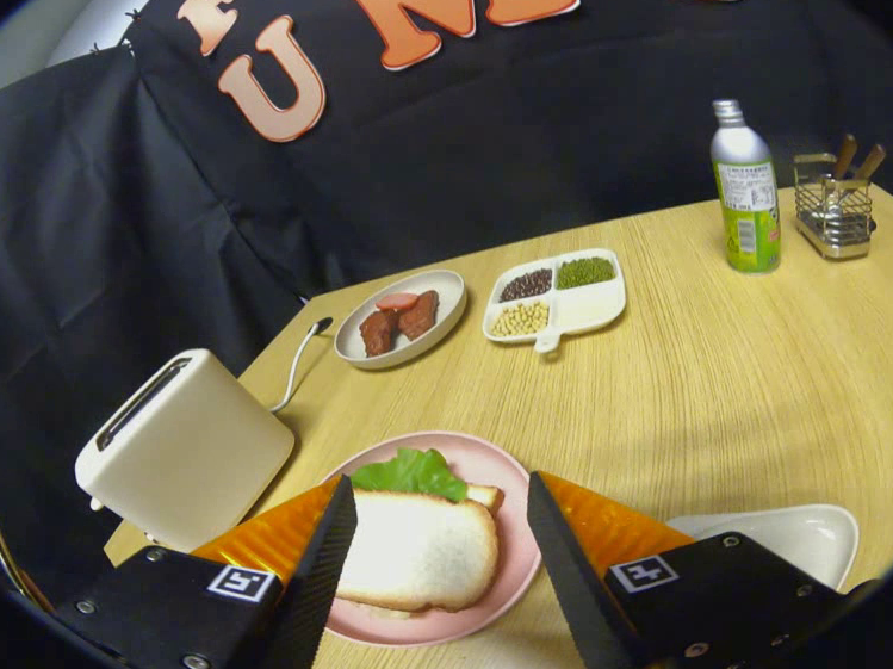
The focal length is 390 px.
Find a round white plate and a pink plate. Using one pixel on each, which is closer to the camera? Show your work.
Round white plate: at (445, 280), depth ≈ 58.6 cm
Pink plate: at (482, 463), depth ≈ 26.9 cm
Depths: 26.9 < 58.6
Closer to the camera: pink plate
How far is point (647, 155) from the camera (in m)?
0.512
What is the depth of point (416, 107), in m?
0.615
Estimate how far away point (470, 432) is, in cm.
33.2
